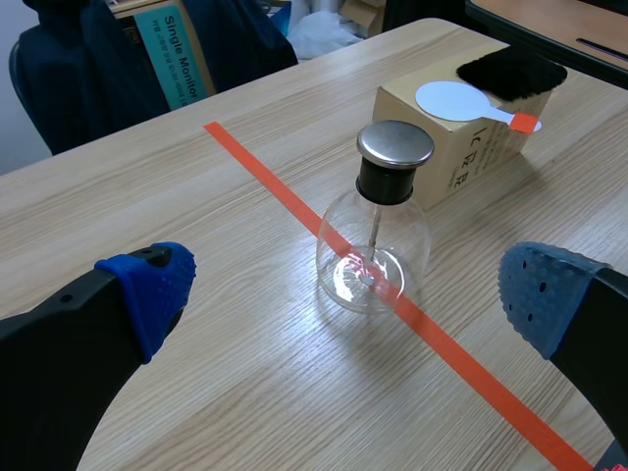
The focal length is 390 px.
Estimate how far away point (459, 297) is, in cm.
35.0
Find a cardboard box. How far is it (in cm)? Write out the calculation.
Position in the image: (158, 26)
Edges: (144, 58), (195, 33)
Apparent span = √((195 - 144)² + (58 - 33)²) = 57 px
Real span ≈ 8.4 cm
Distance from the camera = focal length · real span / apparent span = 390 · 8.4 / 57 = 57.5 cm
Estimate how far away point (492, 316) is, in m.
0.338
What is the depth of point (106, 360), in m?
0.080
